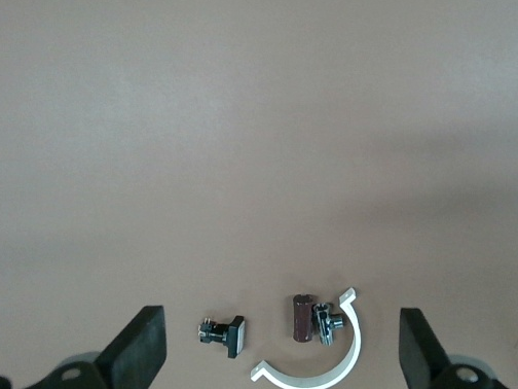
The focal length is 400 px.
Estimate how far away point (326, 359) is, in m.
0.599
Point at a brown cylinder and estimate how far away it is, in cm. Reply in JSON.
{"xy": [302, 303], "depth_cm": 56.3}
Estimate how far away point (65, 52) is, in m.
0.530
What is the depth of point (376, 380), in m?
0.605
